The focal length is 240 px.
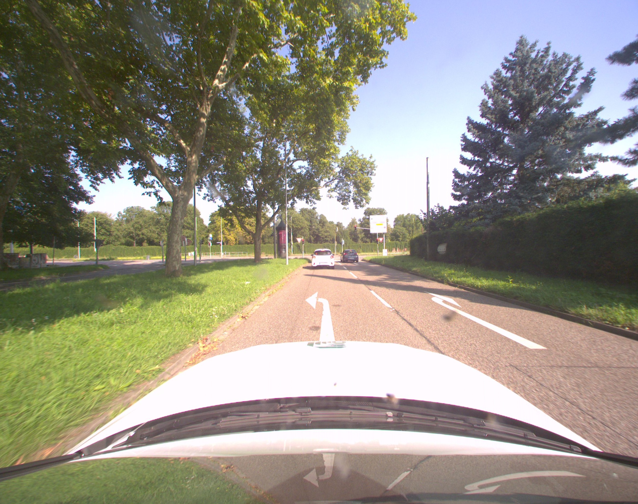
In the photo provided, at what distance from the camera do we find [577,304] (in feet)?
16.9

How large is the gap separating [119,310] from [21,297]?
4800 millimetres

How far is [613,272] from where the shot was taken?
725cm

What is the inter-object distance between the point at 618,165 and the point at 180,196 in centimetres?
1812

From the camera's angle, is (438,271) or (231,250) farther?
(231,250)

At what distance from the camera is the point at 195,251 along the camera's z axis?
62.5ft

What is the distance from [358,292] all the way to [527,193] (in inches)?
479

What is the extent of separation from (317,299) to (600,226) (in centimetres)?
905

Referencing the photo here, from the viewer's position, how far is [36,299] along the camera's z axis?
6132mm

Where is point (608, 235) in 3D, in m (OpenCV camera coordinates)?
(8.67, -0.44, 7.27)

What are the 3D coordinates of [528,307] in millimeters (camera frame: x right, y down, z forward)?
(5132, 1412, 5963)

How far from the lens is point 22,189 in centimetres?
2060

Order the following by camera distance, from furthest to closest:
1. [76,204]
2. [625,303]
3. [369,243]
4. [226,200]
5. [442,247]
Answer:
[369,243] → [76,204] → [226,200] → [442,247] → [625,303]

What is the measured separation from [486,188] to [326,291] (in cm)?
1368

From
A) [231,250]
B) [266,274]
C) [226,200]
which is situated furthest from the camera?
[231,250]

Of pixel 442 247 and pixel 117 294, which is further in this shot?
pixel 442 247

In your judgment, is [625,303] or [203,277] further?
[203,277]

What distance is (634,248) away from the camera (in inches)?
263

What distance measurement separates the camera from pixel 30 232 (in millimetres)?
21921

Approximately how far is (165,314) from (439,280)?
10.2 metres

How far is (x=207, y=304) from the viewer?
17.5 feet

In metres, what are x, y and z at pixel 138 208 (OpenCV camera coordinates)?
(-55.85, -12.66, 72.26)

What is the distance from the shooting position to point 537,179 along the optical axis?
13.2 meters
